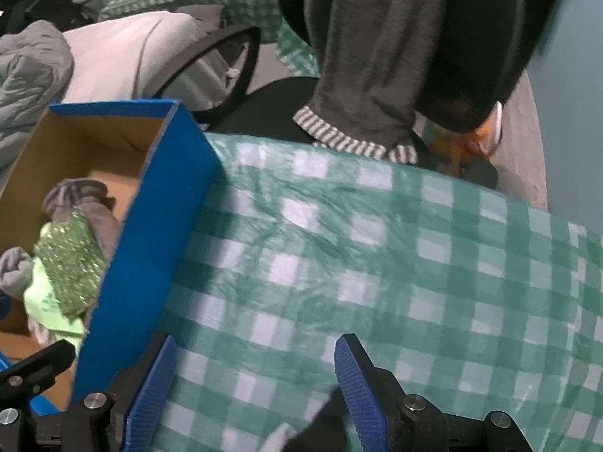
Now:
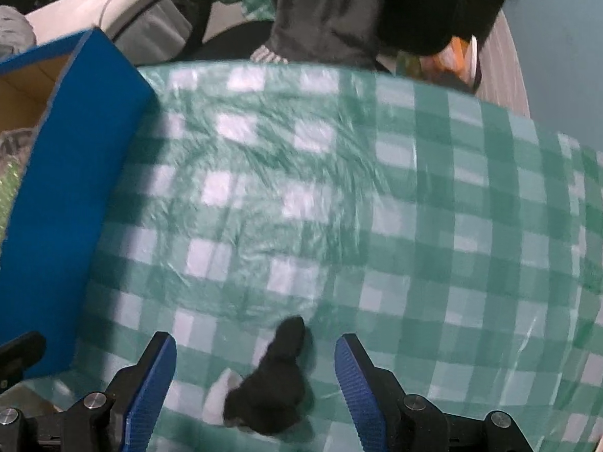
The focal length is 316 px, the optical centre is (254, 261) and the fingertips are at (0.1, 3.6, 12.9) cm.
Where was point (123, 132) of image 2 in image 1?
[194, 202]
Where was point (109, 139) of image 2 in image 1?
[183, 210]
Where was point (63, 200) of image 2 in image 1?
[143, 268]
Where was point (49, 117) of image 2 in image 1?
[140, 190]
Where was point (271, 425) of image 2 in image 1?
out of view
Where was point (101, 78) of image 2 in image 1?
[182, 152]
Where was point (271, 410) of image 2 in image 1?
out of view
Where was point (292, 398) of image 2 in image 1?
[335, 447]
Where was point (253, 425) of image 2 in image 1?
out of view
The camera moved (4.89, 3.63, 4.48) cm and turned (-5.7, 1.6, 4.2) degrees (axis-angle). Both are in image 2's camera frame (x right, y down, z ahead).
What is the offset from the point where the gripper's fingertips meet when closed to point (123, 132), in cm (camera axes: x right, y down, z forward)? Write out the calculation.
Match in image 1: (194, 202)
Lens distortion: too large to triangulate
Estimated depth ≈ 26.4 cm
Right of the camera ≈ -12.5 cm
Down from the camera ≈ -12.3 cm
Offset = (right, down, depth) - fingertips = (-12.5, -12.3, 26.4) - (0.1, 3.6, 12.9) = (-12.6, -15.9, 13.5) cm
Between the fingers? no
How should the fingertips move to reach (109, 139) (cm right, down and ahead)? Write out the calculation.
Match in image 1: (183, 210)
Lens distortion: too large to triangulate
Estimated depth ≈ 24.9 cm
Right of the camera ≈ -13.2 cm
Down from the camera ≈ -11.1 cm
Offset = (right, down, depth) - fingertips = (-13.2, -11.1, 24.9) - (0.1, 3.6, 12.9) = (-13.3, -14.7, 12.0) cm
Between the fingers? no
